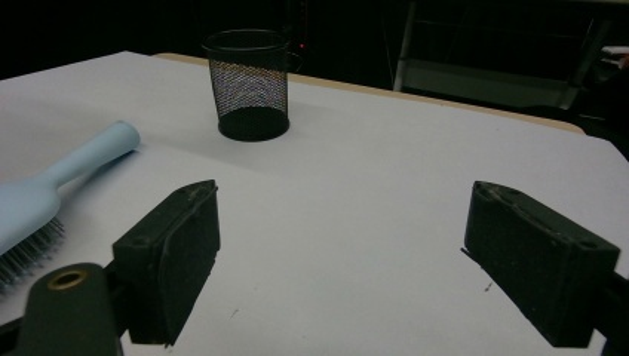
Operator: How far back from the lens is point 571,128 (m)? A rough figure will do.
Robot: about 0.46 meters
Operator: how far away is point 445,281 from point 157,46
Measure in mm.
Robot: about 1652 millimeters
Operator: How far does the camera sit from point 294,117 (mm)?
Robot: about 404 millimeters
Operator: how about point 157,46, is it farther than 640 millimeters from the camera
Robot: yes
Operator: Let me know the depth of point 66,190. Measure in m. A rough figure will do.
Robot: about 0.27 meters
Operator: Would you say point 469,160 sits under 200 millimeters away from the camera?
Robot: no
